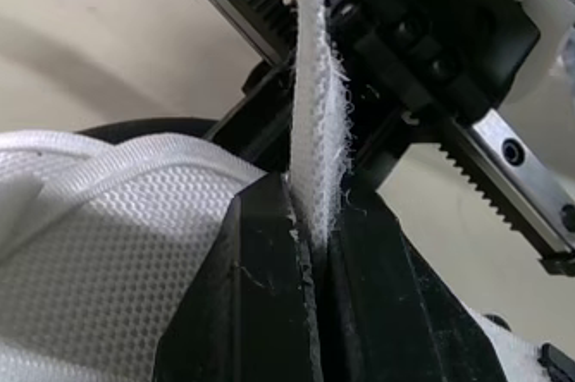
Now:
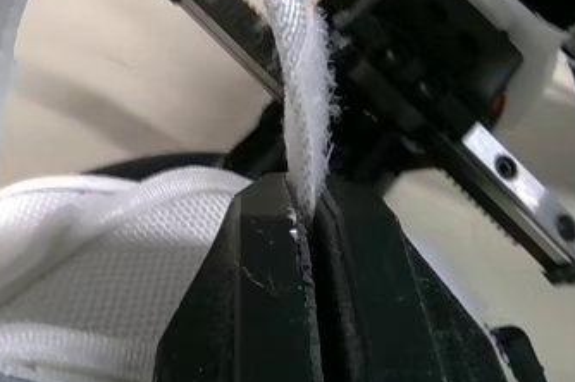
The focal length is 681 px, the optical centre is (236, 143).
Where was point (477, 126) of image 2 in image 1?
[490, 111]
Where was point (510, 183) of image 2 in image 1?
[516, 169]
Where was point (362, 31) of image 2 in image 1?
[372, 0]
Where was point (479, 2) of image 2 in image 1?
out of view
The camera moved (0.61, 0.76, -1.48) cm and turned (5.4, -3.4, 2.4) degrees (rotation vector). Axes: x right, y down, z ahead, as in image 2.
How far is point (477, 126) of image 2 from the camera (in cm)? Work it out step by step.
Match in image 1: (490, 111)
Lens distortion: small
With the camera's turn undone = (490, 111) rotated by (-5.4, 3.4, -2.4) degrees = (537, 164)
Disparity in x = 537 - 477 = 60 px
Pixels from centre = 537 - 236 = 301 px
Depth = (focal length * move right - pixels from centre * move ahead) / disparity = (681 * 0.61 - 301 * (-1.48)) / 60 = (415.41 - (-445.48)) / 60 = 860.89 / 60 = 14.3 cm
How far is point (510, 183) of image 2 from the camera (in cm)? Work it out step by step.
Match in image 1: (516, 169)
Lens distortion: small
With the camera's turn undone = (516, 169) rotated by (-5.4, 3.4, -2.4) degrees = (569, 222)
Disparity in x = 569 - 510 = 59 px
Pixels from centre = 569 - 236 = 333 px
Depth = (focal length * move right - pixels from centre * move ahead) / disparity = (681 * 0.61 - 333 * (-1.48)) / 59 = (415.41 - (-492.84)) / 59 = 908.25 / 59 = 15.4 cm
